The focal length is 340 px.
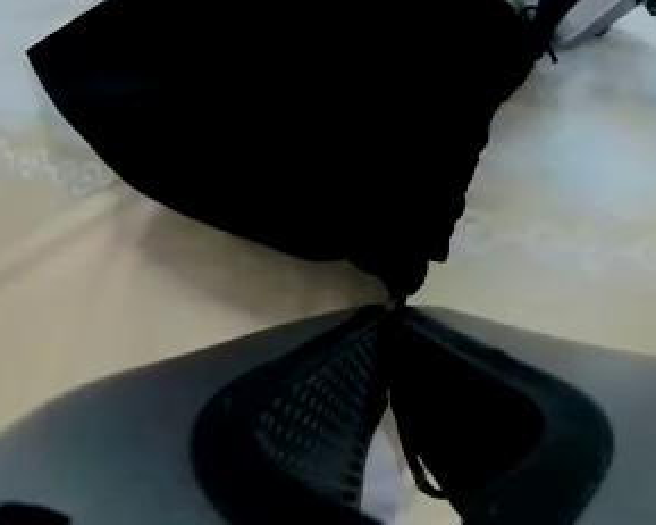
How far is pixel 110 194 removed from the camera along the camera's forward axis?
15.5 centimetres

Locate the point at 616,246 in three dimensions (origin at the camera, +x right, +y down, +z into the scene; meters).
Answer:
(0.117, 0.002, 0.115)

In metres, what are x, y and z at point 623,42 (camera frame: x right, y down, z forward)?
(0.206, -0.137, 0.150)

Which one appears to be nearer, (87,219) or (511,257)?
(511,257)

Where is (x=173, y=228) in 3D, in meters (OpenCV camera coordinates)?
(-0.066, -0.012, 0.145)

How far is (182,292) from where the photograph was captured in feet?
0.444

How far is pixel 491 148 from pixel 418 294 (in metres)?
0.075

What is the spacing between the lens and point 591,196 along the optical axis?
0.123 meters

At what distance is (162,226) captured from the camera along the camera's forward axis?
0.479 feet

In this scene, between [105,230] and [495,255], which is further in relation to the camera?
[105,230]

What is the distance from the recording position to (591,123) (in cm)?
13.4

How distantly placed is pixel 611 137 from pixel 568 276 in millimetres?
84

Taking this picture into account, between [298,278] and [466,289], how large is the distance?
0.061m

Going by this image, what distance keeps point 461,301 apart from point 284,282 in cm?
6.4

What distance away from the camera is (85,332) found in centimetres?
13.4

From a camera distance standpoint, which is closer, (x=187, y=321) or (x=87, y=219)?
(x=187, y=321)

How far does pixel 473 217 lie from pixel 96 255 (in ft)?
0.529

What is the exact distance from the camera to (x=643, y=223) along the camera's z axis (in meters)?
0.116

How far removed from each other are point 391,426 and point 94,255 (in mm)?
139

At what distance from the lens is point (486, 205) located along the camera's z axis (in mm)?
130

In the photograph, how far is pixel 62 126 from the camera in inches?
6.97
